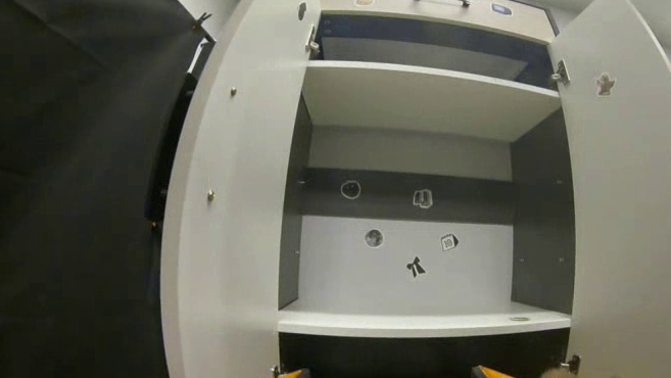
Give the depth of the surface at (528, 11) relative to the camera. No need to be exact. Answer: ~60 cm
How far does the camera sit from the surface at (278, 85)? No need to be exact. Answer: ~42 cm
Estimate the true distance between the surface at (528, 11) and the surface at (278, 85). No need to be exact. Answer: ~66 cm
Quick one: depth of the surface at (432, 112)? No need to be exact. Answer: ~68 cm
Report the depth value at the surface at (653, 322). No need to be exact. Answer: ~23 cm
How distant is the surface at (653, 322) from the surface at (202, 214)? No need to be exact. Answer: ~53 cm
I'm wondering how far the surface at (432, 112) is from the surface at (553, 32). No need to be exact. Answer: ~40 cm
